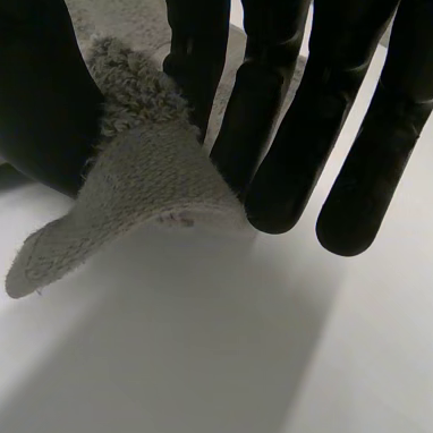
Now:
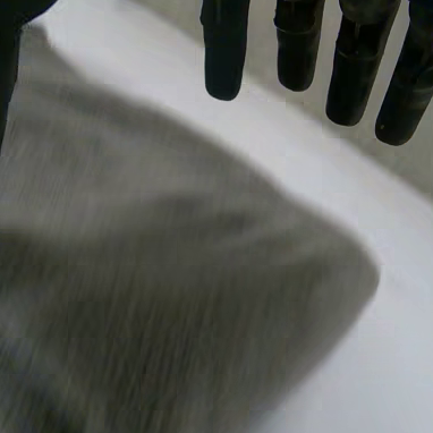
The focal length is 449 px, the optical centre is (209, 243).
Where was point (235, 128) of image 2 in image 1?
out of view
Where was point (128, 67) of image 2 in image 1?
out of view
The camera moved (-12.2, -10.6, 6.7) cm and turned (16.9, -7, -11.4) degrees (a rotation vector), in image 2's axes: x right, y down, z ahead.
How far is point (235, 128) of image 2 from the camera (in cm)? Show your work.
In image 1: out of view, so can't triangulate
Estimated depth ≈ 56.8 cm
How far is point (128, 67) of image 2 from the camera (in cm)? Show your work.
In image 1: out of view, so can't triangulate
Estimated depth ≈ 60.1 cm
